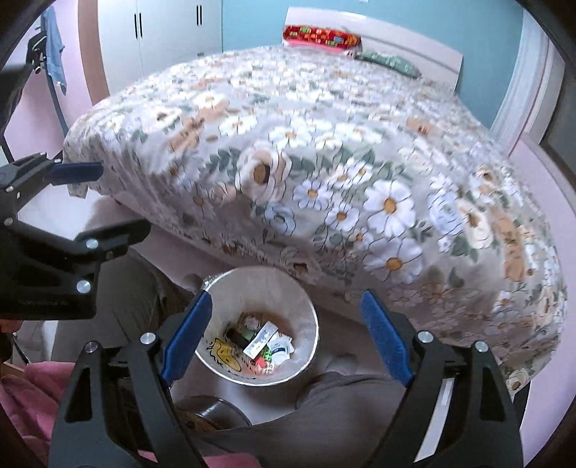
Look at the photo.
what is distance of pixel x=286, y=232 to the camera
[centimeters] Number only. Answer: 32.1
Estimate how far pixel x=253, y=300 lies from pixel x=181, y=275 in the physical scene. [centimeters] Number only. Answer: 34.0
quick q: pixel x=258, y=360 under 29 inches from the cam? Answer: Yes.
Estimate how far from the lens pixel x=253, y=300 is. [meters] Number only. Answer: 0.572
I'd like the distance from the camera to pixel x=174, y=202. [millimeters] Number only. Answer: 397
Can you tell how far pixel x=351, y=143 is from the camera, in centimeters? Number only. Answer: 29.8
